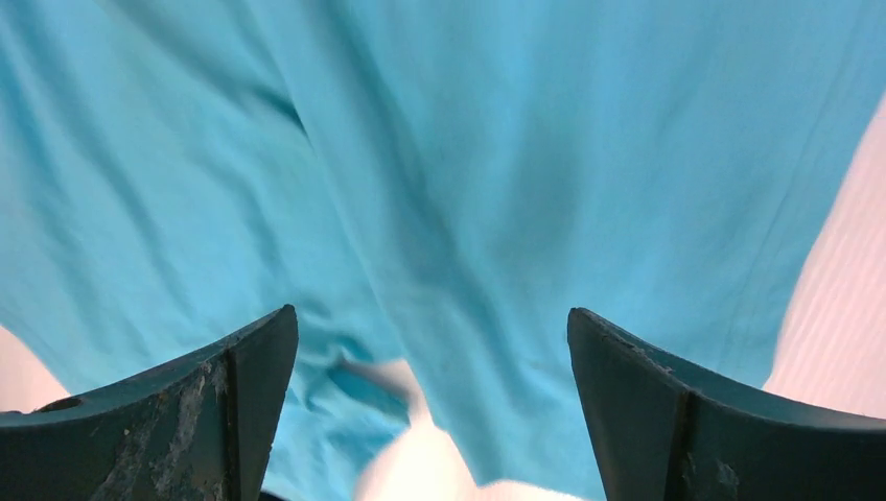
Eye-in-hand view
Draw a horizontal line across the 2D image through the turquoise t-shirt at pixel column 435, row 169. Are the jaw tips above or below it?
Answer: below
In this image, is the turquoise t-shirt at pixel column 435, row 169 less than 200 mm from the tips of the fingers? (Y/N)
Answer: Y
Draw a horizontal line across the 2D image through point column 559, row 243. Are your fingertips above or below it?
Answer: below
